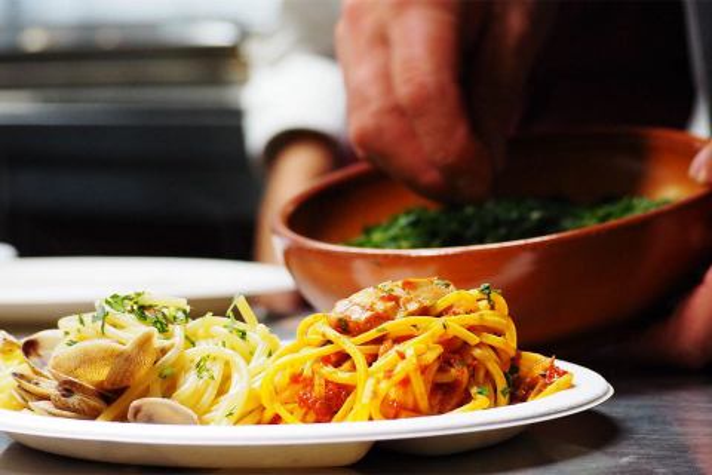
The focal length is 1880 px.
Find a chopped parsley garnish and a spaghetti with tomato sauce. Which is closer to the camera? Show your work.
Chopped parsley garnish: pixel (494, 220), depth ≈ 80.9 cm
Spaghetti with tomato sauce: pixel (405, 358), depth ≈ 62.1 cm
Depths: 62.1 < 80.9
Closer: spaghetti with tomato sauce
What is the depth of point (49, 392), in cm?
63.2
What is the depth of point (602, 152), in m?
0.878
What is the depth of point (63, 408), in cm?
62.6
